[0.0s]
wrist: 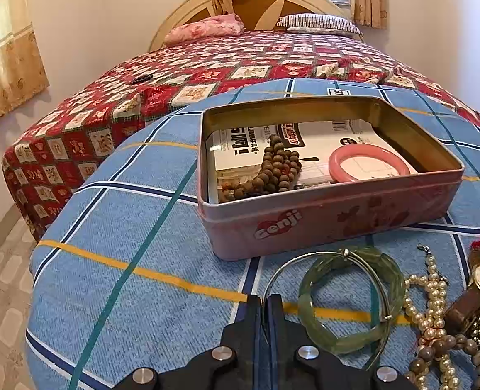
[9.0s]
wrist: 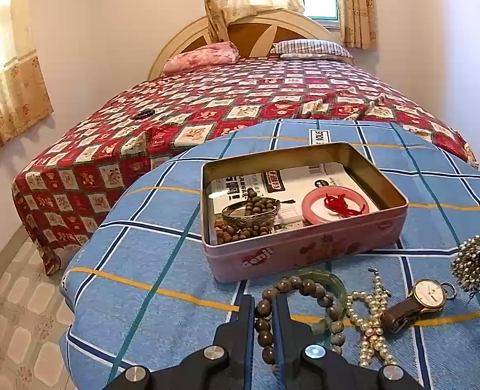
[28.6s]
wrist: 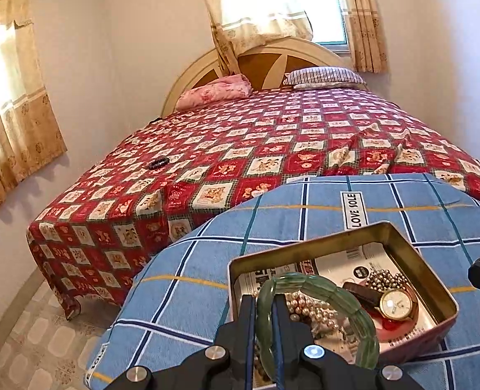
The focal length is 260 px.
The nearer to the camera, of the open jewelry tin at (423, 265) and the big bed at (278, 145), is the open jewelry tin.
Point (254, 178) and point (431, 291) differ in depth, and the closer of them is point (431, 291).
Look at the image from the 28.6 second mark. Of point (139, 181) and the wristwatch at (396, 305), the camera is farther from point (139, 181).
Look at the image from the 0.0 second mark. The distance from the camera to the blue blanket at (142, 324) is 5 inches.
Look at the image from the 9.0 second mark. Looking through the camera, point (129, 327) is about 7 inches away.
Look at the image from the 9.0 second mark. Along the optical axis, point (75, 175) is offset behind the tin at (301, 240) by 19 inches.
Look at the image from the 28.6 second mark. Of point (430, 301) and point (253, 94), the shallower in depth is point (430, 301).
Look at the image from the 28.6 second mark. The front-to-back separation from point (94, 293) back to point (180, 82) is 57 inches.
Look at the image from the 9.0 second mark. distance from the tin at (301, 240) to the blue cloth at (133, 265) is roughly 7 inches
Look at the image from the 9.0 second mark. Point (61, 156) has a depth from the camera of 29 inches.
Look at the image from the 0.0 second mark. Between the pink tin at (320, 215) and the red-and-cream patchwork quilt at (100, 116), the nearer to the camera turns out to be the pink tin.
